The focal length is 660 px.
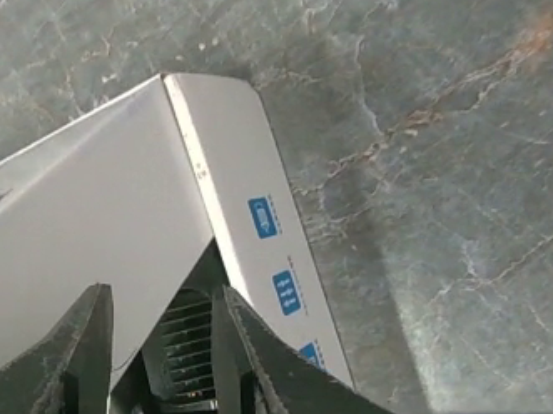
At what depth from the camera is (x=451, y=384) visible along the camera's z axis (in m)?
0.262

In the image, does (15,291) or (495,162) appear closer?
(15,291)

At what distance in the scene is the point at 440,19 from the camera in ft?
0.818

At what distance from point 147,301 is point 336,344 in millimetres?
110

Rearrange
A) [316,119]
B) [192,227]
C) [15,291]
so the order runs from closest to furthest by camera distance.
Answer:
[15,291]
[192,227]
[316,119]

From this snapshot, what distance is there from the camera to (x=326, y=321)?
0.276 m

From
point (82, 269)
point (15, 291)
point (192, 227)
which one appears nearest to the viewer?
point (15, 291)

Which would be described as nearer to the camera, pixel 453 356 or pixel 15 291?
pixel 15 291

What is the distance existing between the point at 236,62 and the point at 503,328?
0.151 m

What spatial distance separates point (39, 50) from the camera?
0.344 metres

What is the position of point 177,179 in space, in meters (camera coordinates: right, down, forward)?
(-0.034, -0.009, 0.223)

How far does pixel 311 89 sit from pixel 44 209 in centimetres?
14.1

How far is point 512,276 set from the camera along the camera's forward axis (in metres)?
0.248

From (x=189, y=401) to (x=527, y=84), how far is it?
0.557 ft

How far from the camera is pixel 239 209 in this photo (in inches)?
9.50

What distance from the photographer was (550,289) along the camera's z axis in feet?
0.797

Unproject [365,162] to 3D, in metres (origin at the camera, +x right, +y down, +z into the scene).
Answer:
(0.034, -0.018, 0.268)

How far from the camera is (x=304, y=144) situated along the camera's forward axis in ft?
0.914

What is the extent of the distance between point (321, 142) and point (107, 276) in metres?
0.125

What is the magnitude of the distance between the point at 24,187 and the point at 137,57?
0.164 m

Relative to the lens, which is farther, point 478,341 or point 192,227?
point 478,341

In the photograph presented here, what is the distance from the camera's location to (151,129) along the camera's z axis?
0.714 ft

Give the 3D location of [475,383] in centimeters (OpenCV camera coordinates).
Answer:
(7.3, 6.6, 25.8)
